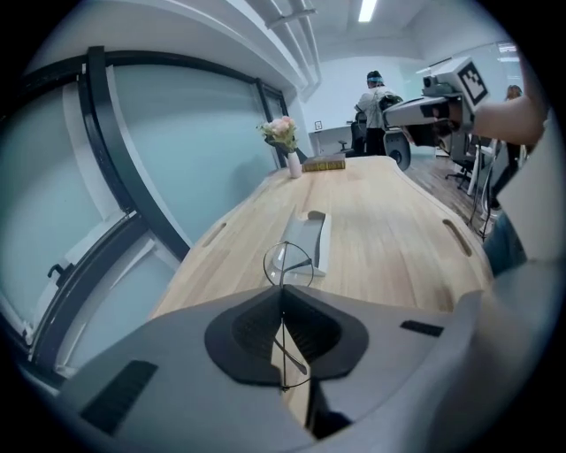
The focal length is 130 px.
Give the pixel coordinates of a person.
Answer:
(377,106)

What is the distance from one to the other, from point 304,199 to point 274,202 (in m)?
0.12

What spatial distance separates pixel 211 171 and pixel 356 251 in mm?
949

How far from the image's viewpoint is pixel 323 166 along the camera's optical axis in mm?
630

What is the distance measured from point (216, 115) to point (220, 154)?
32.9 centimetres

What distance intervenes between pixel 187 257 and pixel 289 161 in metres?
0.58

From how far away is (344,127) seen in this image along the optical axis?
240.8 centimetres

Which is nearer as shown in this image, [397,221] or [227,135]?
[397,221]

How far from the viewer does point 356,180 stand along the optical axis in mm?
461

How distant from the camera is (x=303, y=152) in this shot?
2.39 metres

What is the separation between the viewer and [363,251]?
0.735ft

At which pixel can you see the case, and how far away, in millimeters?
(309, 239), 293 millimeters

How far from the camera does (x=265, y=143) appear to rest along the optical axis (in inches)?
58.33

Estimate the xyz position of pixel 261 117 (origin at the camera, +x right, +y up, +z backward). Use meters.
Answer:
(-0.252, 1.307, -1.382)

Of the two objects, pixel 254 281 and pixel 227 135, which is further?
pixel 227 135

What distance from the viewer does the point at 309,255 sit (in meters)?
0.26

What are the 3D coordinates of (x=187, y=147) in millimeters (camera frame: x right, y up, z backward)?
(-562, 454, -637)

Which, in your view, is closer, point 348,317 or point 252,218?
point 348,317

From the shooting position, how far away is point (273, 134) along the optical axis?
0.54 m

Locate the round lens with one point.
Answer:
(288,264)
